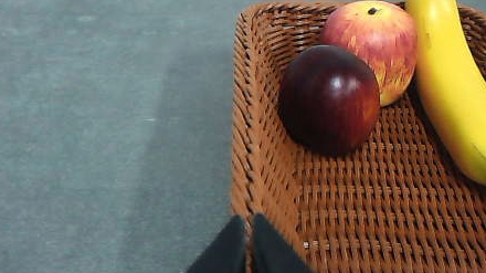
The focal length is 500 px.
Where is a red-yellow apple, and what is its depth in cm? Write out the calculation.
Location: (371, 28)
Edge pixels: (342, 5), (411, 76)
Span in pixels = sqrt((411 - 342)^2 + (76 - 5)^2) = 99 px
Physical span: about 7.1 cm
Depth = focal length * physical span / span in pixels = 500 * 7.1 / 99 = 35.9 cm
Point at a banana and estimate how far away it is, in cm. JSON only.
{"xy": [475, 127], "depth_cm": 29.5}
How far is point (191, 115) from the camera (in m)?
0.376
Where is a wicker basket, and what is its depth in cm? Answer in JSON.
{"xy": [455, 269], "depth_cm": 25.4}
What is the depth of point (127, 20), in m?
0.522
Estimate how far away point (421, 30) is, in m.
0.364
